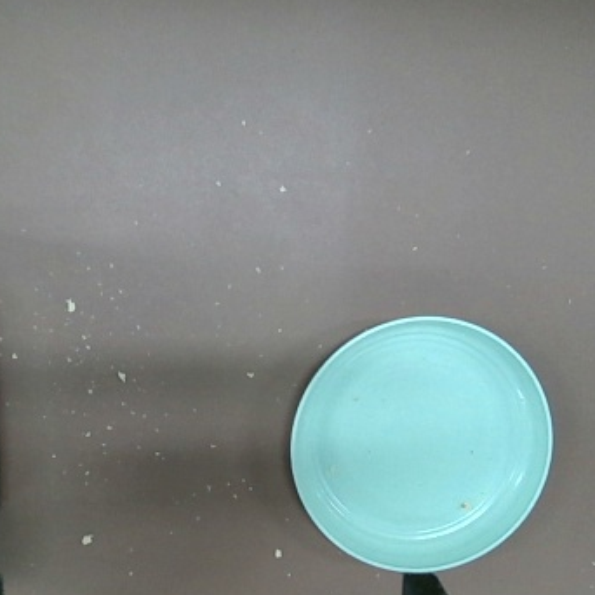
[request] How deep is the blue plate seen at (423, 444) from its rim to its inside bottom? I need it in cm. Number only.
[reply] 1.4
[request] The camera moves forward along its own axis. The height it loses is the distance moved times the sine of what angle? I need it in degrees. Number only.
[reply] 83
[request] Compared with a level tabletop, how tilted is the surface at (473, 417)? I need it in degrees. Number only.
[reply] 4
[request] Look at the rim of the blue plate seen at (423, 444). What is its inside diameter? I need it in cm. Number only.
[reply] 18.6
